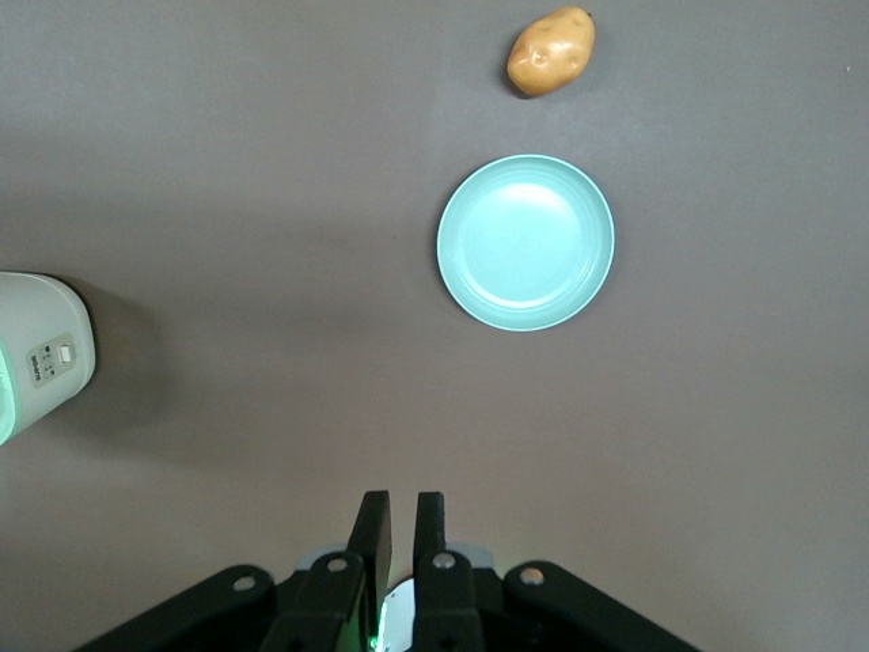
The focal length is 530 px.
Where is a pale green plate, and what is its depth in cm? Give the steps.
Position in the image: (526, 242)
Endpoints: (436, 243), (615, 243)
Size in the image = 615 − 436 = 179 px
Physical size ≈ 20.1 cm
Depth = focal length × physical size ÷ size in the image = 530 × 20.1 ÷ 179 = 59.5 cm
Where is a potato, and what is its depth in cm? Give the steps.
Position in the image: (551, 52)
Endpoints: (508, 75), (593, 30)
Size in the image = √((593 − 508)² + (75 − 30)²) = 96 px
Physical size ≈ 9.0 cm
Depth = focal length × physical size ÷ size in the image = 530 × 9.0 ÷ 96 = 49.7 cm
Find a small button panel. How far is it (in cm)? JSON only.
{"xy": [54, 359], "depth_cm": 55.8}
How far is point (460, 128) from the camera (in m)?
0.572
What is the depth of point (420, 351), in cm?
64.8
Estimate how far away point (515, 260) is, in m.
0.606
